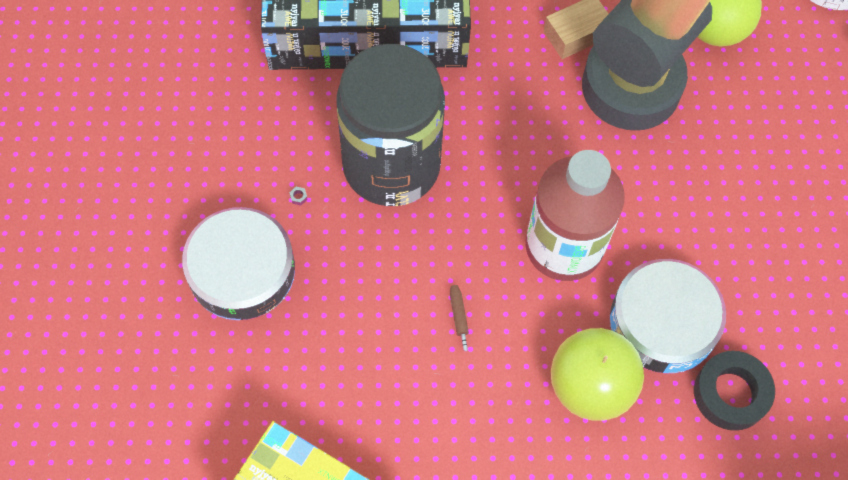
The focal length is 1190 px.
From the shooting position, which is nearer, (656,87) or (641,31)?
(641,31)

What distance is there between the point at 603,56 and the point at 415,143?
18.0 centimetres

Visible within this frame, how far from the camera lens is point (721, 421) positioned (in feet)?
2.930

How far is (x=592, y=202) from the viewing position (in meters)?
0.850

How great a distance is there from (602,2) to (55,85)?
48.2 centimetres

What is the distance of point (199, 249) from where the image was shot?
0.917 meters

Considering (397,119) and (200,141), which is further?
(200,141)

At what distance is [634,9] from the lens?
90.0 centimetres

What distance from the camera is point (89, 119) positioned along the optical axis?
3.280 ft

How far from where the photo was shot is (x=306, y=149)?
993mm

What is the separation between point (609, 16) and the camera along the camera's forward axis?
3.002 feet

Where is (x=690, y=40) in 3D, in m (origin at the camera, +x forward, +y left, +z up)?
(0.922, -0.207, 0.155)

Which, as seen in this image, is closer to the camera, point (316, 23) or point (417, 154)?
point (417, 154)

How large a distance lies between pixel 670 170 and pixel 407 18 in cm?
25.2

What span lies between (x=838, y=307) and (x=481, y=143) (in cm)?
31.7

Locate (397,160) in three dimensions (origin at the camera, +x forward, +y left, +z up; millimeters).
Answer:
(893, 20, 60)

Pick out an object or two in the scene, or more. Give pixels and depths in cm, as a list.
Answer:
- plug (459, 314): 92.7 cm
- jar (391, 124): 85.8 cm

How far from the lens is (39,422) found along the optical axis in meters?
0.897
